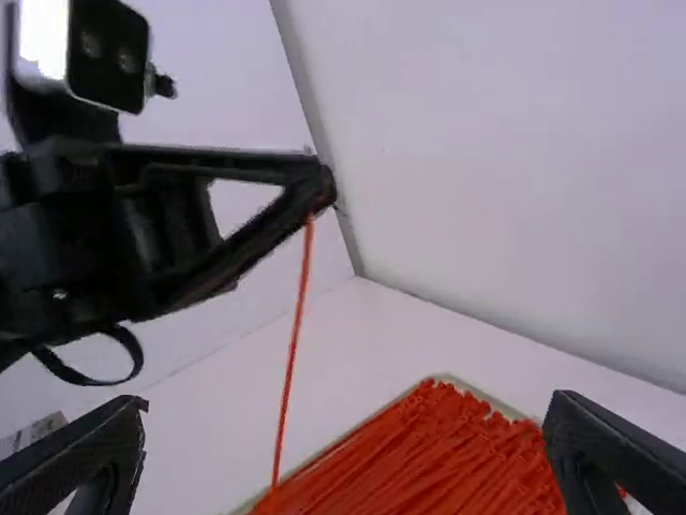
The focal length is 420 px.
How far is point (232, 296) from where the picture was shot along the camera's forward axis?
83.1 cm

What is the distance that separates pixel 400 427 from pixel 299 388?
0.652ft

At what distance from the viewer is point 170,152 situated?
0.488 ft

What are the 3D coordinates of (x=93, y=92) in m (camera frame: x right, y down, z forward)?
(-0.097, -0.065, 0.161)

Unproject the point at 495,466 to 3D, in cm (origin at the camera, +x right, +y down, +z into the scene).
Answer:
(14.7, 19.8, 40.5)

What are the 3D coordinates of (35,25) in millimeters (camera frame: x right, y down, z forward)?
(-114, -88, 155)

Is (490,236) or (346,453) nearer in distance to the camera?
(346,453)

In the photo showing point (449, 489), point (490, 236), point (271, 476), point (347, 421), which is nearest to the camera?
point (449, 489)

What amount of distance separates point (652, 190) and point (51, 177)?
0.486 m

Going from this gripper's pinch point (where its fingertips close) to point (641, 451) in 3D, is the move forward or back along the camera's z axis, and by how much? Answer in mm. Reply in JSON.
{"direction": "back", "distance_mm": 29}

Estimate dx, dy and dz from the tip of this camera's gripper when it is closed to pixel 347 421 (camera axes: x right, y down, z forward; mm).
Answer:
(4, 170, 448)

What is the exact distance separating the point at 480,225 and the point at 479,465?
0.336 meters

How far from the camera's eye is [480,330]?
646 mm

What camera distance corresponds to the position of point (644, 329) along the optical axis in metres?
0.470

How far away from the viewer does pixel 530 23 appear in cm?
44.4

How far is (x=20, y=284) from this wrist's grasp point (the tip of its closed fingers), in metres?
0.115

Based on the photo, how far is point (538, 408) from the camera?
1.565ft

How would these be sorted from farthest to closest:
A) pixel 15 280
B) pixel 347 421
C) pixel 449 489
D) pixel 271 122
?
pixel 271 122, pixel 347 421, pixel 449 489, pixel 15 280

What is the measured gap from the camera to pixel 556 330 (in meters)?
0.576

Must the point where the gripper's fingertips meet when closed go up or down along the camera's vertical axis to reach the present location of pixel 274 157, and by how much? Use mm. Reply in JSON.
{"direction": "up", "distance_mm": 72}

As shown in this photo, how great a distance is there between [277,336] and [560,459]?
750mm

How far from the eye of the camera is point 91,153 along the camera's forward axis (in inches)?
5.59

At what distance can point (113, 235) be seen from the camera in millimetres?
147

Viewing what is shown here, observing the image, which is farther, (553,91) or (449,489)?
(553,91)

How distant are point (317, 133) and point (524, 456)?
0.694 metres

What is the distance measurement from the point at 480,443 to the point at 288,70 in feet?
2.380
